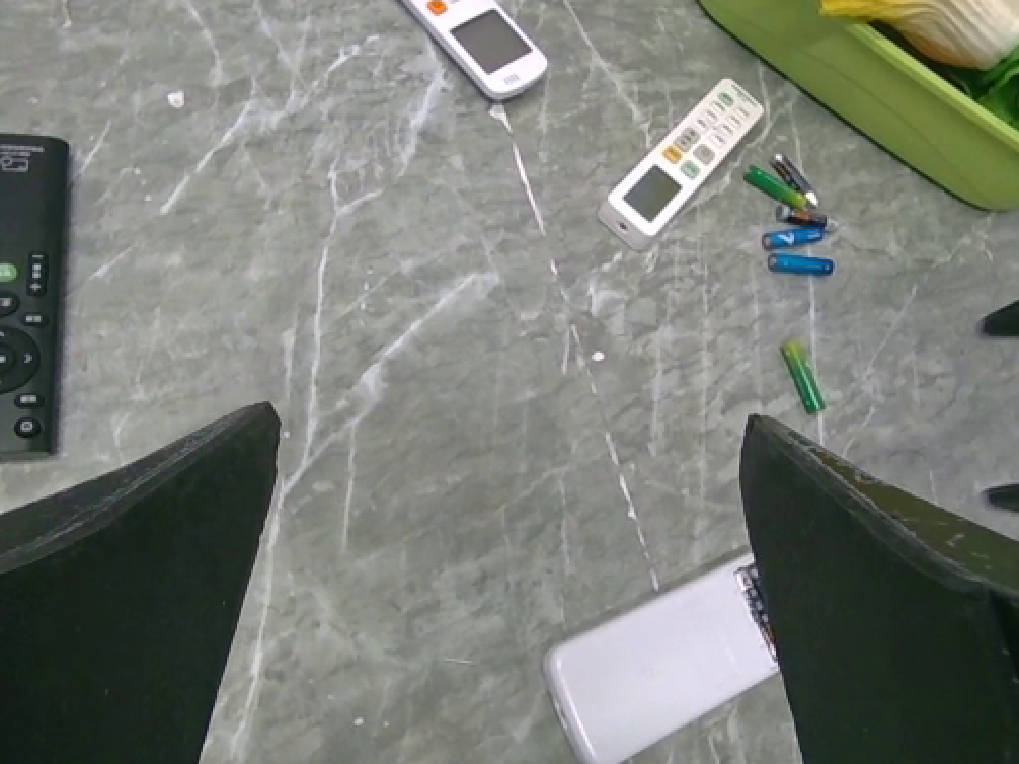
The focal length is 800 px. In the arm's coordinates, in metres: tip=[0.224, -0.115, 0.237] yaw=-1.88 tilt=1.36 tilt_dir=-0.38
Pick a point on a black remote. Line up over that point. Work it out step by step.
Black remote: at (5, 325)
Where the gripper would land: (355, 597)
Offset right in the image ≈ -0.158 m
Offset up in the image ≈ 0.097 m
Image right, in the arm's axes = (cos(yaw), sin(yaw)) = (cos(-1.88), sin(-1.88)) = (-0.304, -0.953)
Image up, in the arm's axes = (-sin(yaw), cos(yaw)) = (0.953, -0.304)
Move = offset right × image right + offset up × image up = -0.158 × (-0.304, -0.953) + 0.097 × (0.953, -0.304) = (0.140, 0.121) m
Goal = tip + move = (0.224, -0.115) + (0.140, 0.121) = (0.364, 0.006) m
Distance to move = √(0.140² + 0.121²) = 0.185 m
Already lined up (within 0.02 m)? 0.185 ≥ 0.02, so no
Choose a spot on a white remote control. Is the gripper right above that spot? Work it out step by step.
White remote control: at (458, 15)
Where the gripper would land: (355, 597)
Offset right in the image ≈ 0.018 m
Offset up in the image ≈ 0.327 m
Image right, in the arm's axes = (cos(yaw), sin(yaw)) = (cos(-1.88), sin(-1.88)) = (-0.304, -0.953)
Image up, in the arm's axes = (-sin(yaw), cos(yaw)) = (0.953, -0.304)
Move = offset right × image right + offset up × image up = 0.018 × (-0.304, -0.953) + 0.327 × (0.953, -0.304) = (0.306, -0.117) m
Goal = tip + move = (0.224, -0.115) + (0.306, -0.117) = (0.530, -0.232) m
Distance to move = √(0.306² + (-0.117)²) = 0.328 m
Lined up (within 0.02 m)? 0.328 ≥ 0.02, so no
